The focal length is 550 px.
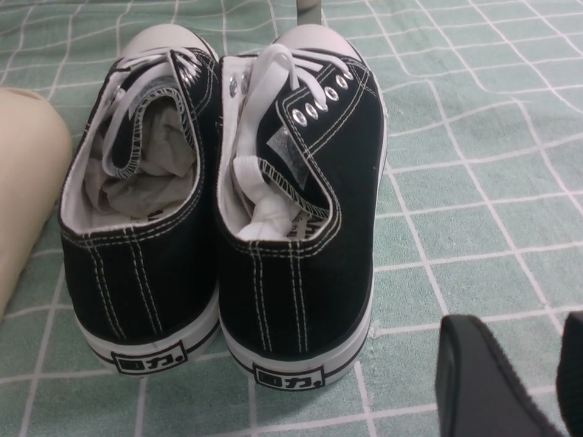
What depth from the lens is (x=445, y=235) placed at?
0.29 metres

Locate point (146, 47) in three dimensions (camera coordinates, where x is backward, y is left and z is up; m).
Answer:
(-0.281, 0.073, 0.086)

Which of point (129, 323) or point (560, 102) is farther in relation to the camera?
point (560, 102)

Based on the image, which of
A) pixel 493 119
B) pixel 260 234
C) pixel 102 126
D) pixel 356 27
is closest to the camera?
pixel 260 234

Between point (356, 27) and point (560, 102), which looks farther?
point (356, 27)

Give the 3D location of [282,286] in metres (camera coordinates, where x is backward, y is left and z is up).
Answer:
(-0.185, 0.003, -0.023)

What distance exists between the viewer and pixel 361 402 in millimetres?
227

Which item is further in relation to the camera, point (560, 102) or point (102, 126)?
point (560, 102)

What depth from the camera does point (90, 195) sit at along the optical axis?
0.752 feet

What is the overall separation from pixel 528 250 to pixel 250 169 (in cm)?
16.0

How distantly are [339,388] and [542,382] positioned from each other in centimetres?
8.3

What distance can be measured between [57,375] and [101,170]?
0.311 ft

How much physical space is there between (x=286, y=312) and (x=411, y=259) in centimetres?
11.3

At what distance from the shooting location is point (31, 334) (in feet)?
0.87

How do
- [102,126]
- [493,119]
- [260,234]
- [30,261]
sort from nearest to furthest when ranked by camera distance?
[260,234] < [102,126] < [30,261] < [493,119]

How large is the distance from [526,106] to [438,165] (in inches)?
3.61

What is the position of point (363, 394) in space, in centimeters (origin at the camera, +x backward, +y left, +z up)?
(-22.9, -3.0, -7.4)

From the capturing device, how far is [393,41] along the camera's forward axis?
469 millimetres

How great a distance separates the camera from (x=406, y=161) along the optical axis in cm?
34.4

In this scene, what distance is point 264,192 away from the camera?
205mm

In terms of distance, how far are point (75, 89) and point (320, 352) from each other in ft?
1.11

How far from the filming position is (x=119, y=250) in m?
0.19

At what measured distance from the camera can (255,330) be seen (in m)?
0.20
